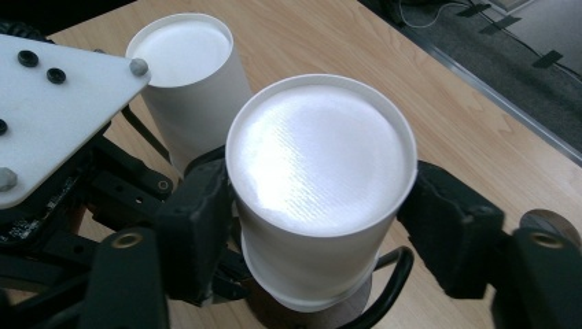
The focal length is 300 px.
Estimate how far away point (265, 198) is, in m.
0.081
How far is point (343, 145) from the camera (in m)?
0.088
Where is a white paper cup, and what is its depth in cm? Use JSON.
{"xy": [321, 147], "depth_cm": 8.8}
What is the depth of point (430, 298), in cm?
24.0
